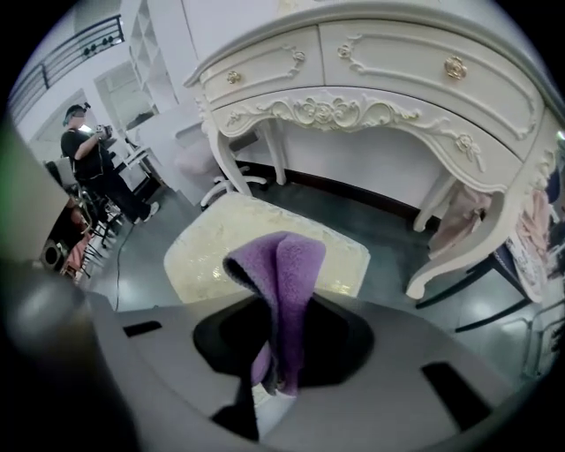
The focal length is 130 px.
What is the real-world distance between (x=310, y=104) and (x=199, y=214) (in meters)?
1.099

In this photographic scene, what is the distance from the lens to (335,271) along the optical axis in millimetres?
172

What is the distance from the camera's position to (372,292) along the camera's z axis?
49.2cm

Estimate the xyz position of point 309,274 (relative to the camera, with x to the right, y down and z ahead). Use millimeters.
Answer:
(16, 35, 86)

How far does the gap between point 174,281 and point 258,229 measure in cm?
18.8

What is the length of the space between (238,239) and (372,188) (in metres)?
0.782

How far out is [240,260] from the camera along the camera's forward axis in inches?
3.01

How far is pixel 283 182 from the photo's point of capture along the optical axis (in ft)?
3.270

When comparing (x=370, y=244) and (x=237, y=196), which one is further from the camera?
(x=370, y=244)

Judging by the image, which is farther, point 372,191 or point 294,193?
point 294,193

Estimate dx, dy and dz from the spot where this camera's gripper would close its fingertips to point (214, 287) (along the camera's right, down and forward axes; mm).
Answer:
(-101, 45, 70)

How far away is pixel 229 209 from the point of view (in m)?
0.271

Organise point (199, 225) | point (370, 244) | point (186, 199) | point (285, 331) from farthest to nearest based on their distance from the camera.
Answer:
point (186, 199), point (370, 244), point (199, 225), point (285, 331)

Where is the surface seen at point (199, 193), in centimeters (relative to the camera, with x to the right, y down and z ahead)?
(-76.4, -25.6, 104.5)

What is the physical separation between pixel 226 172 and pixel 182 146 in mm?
599

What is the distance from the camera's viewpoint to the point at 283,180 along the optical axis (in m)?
0.983

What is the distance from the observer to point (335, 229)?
2.364 feet

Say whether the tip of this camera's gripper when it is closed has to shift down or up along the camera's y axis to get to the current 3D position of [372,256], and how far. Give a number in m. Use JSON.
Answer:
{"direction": "down", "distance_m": 0.115}

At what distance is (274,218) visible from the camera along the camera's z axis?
239 mm

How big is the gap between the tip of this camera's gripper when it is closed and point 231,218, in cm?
18.9

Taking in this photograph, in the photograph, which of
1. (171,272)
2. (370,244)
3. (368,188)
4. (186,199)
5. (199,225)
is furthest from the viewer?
(186,199)

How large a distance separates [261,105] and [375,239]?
0.755 m

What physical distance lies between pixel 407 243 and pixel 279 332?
83.0 centimetres

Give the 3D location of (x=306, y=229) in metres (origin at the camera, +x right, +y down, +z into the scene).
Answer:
(0.034, 0.011, 0.217)

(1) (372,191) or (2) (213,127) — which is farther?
(1) (372,191)

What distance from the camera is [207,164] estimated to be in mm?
568

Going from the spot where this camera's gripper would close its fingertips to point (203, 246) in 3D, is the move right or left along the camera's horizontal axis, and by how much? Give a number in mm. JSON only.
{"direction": "left", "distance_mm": 147}
